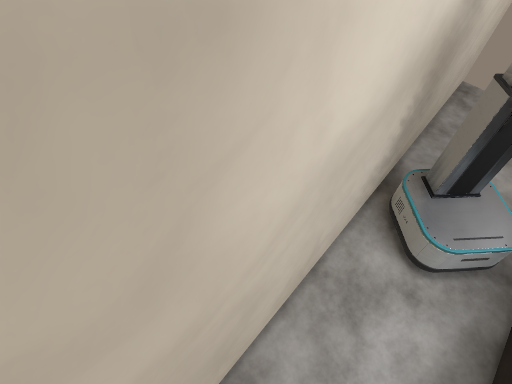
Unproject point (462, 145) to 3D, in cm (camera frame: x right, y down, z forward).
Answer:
(89.5, -20.1, 156.3)

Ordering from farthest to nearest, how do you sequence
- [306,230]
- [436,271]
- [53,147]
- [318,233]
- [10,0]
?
1. [436,271]
2. [318,233]
3. [306,230]
4. [53,147]
5. [10,0]

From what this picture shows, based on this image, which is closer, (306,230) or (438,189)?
(306,230)

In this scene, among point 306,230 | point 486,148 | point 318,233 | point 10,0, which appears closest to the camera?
point 10,0

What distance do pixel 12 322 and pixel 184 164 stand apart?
20.0 cm

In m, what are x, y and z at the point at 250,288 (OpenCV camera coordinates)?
(-0.014, 0.250, 0.937)

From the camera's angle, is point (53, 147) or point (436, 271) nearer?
point (53, 147)

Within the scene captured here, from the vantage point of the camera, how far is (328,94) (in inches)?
23.52

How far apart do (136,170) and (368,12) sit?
431mm

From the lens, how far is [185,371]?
0.872 meters

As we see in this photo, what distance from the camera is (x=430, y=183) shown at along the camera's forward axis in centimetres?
179.9

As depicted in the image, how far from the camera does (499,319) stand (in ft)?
5.544

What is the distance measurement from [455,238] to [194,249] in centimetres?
151.0

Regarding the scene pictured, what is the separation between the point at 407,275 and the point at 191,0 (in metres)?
1.816

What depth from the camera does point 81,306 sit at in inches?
14.38

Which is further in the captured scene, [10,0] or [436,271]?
[436,271]

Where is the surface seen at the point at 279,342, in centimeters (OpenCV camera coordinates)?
(10.1, 64.5, 154.5)

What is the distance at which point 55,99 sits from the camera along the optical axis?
220 mm

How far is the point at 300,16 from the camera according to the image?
0.392m

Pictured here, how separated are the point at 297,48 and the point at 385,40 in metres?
0.343

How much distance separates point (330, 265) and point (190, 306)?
4.159 ft

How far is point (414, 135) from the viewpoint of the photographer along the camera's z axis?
2214mm

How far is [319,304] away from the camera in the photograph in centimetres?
166.5
